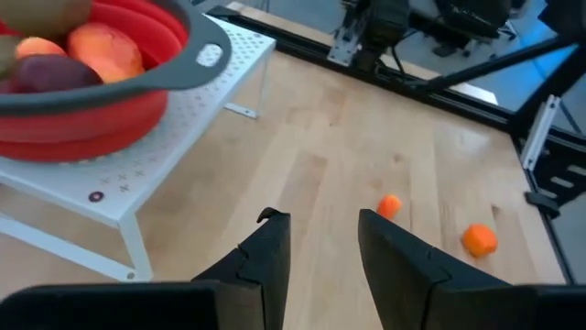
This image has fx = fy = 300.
**Question:** The surface at (504, 211) and the surface at (470, 116): which one is nearer to the camera?
**Answer:** The surface at (504, 211).

**Question:** What's the distance to the surface at (331, 259) from the camera position?
**Answer:** ~36.1 centimetres.

**Question:** Tell me the distance from the viewpoint to the surface at (490, 247).
**Answer:** ~39.5 centimetres.

**Question:** Depth reading at the surface at (295, 85)?
**Answer:** ~59.7 centimetres.

**Question:** From this vantage point, how far off is the surface at (352, 52)?
**Answer:** ~69.5 centimetres.

**Question:** The surface at (140, 104) — depth?
**Answer:** ~18.9 centimetres.

